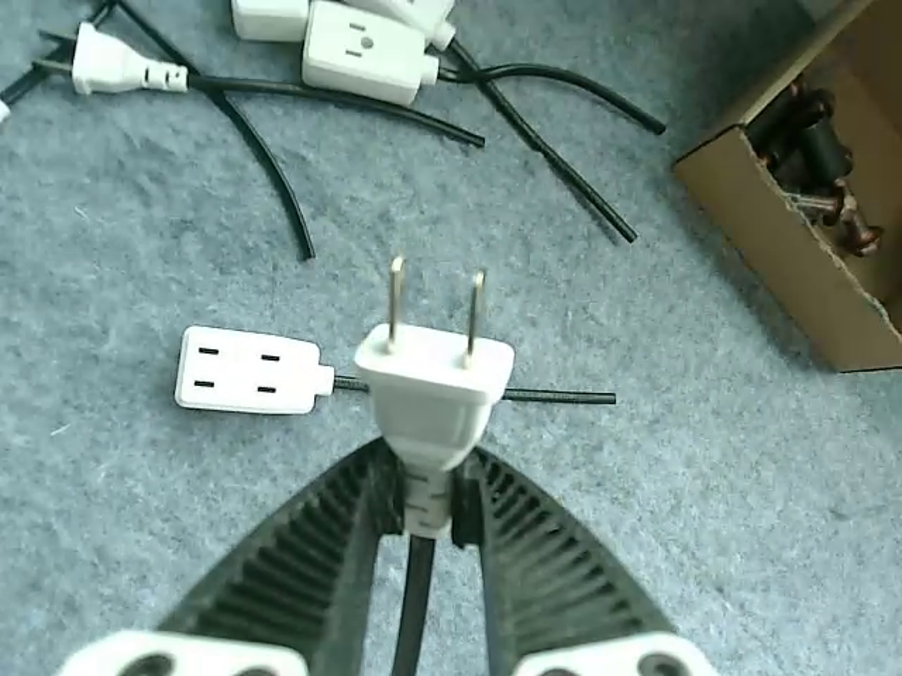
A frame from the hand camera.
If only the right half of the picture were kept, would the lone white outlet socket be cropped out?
Yes
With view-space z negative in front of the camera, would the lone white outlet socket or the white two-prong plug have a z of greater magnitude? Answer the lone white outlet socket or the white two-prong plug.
The lone white outlet socket
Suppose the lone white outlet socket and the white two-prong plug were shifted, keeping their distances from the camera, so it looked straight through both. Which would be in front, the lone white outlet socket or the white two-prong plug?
The white two-prong plug
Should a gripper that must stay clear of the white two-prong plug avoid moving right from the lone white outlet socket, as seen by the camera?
Yes
